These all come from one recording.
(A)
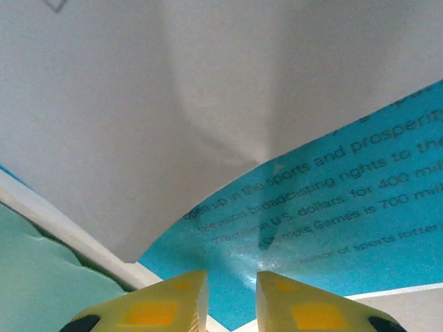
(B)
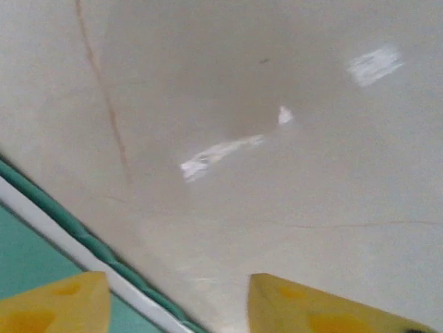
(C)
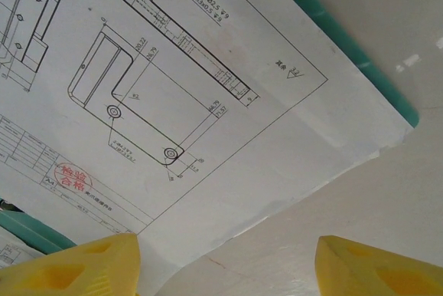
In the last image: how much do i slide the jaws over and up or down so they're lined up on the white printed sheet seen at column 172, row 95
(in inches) 1.0 inches left, then 1.1 inches up
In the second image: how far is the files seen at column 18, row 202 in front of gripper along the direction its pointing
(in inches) 1.6 inches
